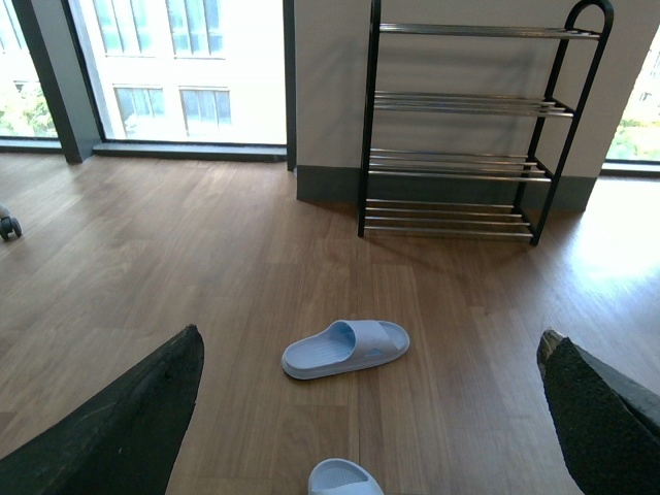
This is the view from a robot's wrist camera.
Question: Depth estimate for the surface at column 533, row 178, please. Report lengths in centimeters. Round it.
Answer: 116 centimeters

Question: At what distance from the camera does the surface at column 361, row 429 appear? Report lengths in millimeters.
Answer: 642 millimeters

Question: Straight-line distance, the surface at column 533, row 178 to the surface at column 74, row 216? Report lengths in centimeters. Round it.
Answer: 135 centimeters

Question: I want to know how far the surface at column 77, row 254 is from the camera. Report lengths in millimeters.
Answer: 1052 millimeters

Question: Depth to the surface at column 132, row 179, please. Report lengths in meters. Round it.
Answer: 1.49 meters

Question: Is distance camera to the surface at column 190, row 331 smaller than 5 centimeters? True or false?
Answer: false

